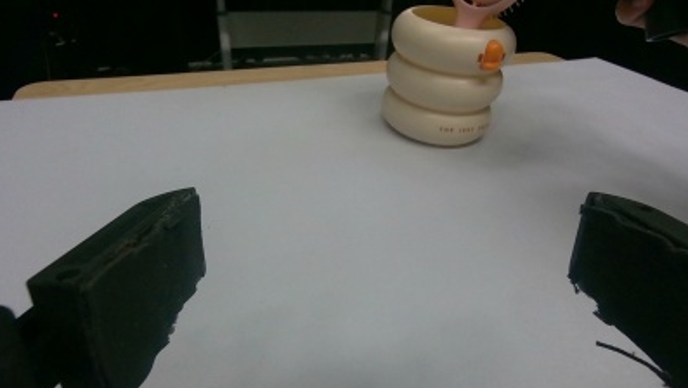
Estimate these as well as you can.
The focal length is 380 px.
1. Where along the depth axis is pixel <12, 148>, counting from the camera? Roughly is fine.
The camera is 11 inches from pixel <12, 148>.
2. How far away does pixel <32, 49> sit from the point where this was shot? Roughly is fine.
I'd estimate 43 inches.
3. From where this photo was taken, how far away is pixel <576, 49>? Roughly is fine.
That's 40 inches.
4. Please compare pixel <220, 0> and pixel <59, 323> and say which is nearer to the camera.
I'd say pixel <59, 323>.
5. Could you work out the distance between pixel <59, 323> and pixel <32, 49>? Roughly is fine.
It comes to 56 inches.
